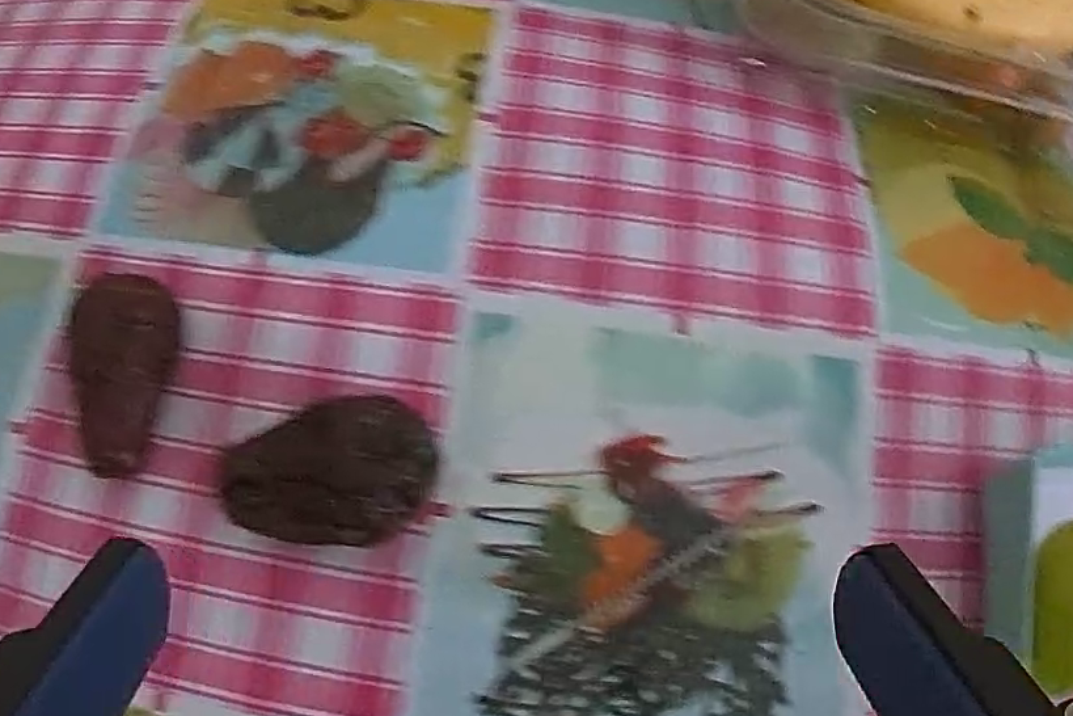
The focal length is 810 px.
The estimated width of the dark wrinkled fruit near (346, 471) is 3.4cm.
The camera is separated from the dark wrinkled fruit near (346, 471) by 17.8cm.
